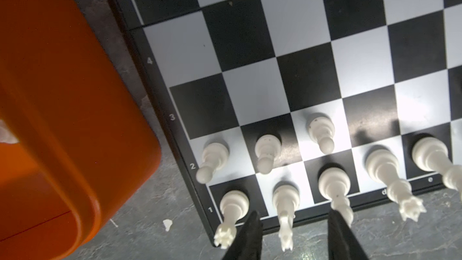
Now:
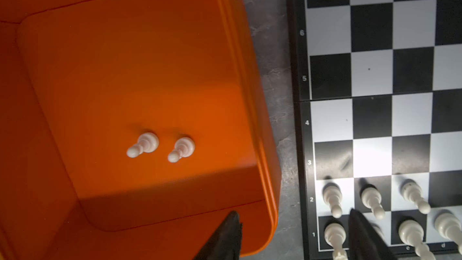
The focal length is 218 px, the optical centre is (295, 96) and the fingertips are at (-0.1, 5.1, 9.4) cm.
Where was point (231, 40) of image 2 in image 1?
out of view
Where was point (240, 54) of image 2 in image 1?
out of view
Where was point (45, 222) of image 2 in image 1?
out of view
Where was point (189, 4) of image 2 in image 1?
out of view
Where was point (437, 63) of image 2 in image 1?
out of view
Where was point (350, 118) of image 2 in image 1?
[208, 41]
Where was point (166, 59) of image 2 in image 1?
out of view
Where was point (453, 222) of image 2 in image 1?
[385, 160]
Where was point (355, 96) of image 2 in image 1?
[204, 6]
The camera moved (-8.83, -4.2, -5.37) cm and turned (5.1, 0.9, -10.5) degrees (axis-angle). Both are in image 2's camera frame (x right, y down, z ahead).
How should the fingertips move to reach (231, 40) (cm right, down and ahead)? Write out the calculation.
Match in image 1: out of view, so can't triangulate
Depth by eye ≈ 12.3 cm
Right of the camera ≈ -3.6 cm
Down from the camera ≈ -2.9 cm
From the fingertips = (right, down, depth) - fingertips = (-3.6, -2.9, 12.3) - (-0.1, 5.1, 9.4) = (-3.5, -8.0, 2.9) cm
Between the fingers? no
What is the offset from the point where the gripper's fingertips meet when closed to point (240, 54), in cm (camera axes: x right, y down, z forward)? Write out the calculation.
Match in image 1: out of view, so can't triangulate
Depth by eye ≈ 12.9 cm
Right of the camera ≈ -3.3 cm
Down from the camera ≈ -2.3 cm
From the fingertips = (right, down, depth) - fingertips = (-3.3, -2.3, 12.9) - (-0.1, 5.1, 9.4) = (-3.2, -7.4, 3.5) cm
Between the fingers? no
